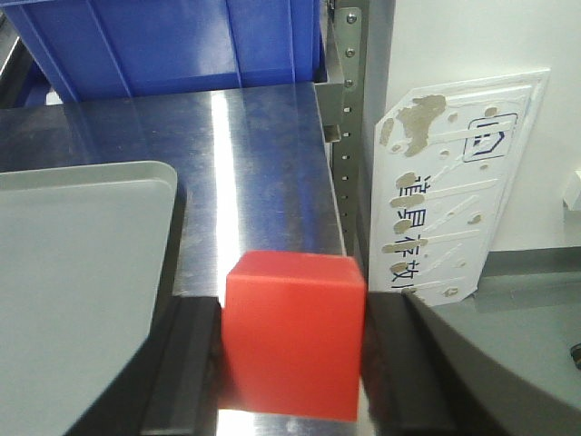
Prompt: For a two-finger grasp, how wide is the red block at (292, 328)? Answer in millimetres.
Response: Around 31 millimetres

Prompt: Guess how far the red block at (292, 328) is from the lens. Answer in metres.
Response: Around 0.101 metres

